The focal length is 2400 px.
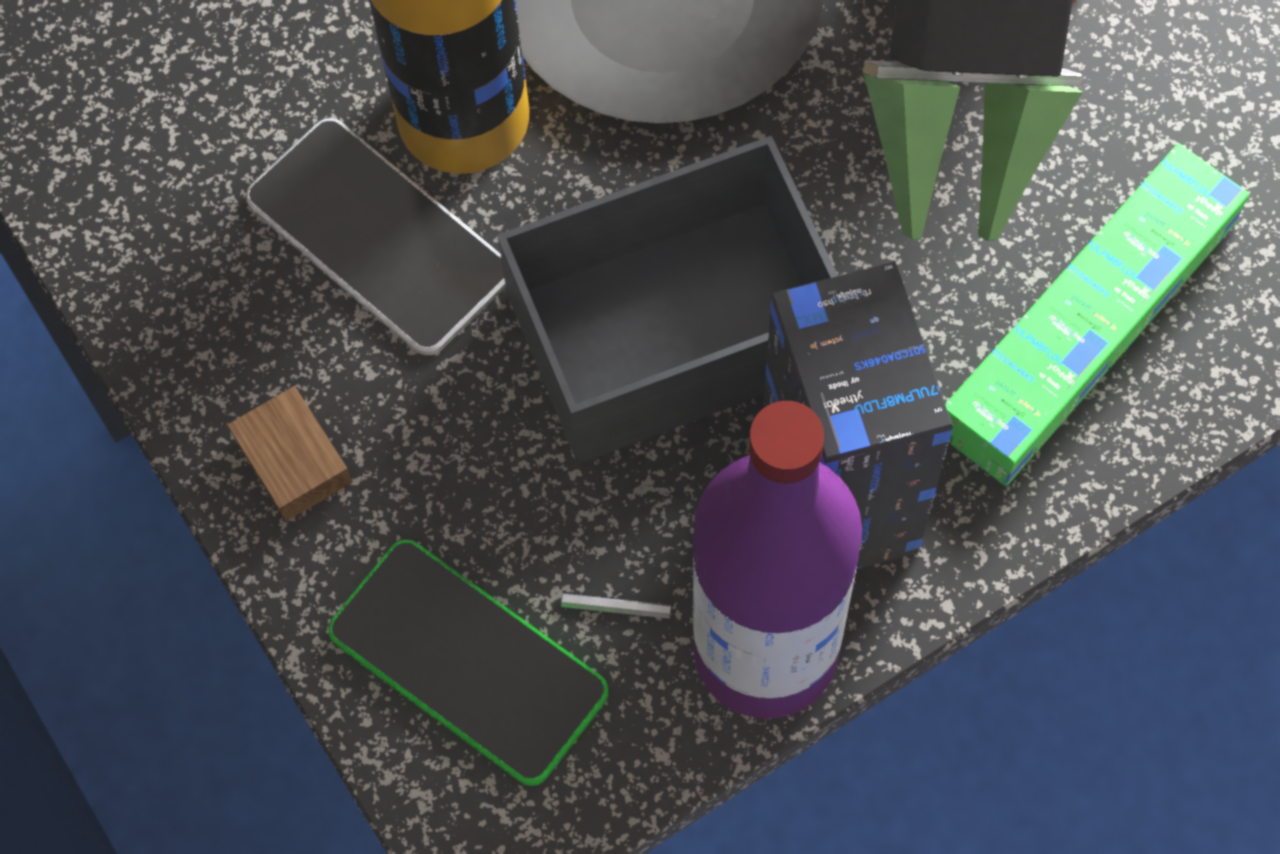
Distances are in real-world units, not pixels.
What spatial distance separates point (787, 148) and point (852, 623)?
0.932 ft

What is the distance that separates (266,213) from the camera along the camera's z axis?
53.10 inches

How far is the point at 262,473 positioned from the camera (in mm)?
1276

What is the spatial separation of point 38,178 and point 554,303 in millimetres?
307

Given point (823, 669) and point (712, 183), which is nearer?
point (823, 669)

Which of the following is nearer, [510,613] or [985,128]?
[985,128]

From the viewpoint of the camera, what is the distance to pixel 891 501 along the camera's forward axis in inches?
46.58

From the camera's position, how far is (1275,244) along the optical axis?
1.338 m

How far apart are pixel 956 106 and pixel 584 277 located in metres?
0.238

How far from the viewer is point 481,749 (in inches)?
48.50

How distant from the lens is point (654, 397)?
125.3 centimetres

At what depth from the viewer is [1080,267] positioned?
1.295m

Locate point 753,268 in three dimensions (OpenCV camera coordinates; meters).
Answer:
(0.063, -0.088, 1.336)

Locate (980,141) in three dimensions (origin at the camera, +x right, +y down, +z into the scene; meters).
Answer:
(0.194, -0.163, 1.366)

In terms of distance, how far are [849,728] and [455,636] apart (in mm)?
988

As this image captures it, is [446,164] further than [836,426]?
Yes

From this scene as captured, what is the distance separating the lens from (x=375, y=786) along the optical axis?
123.3 centimetres
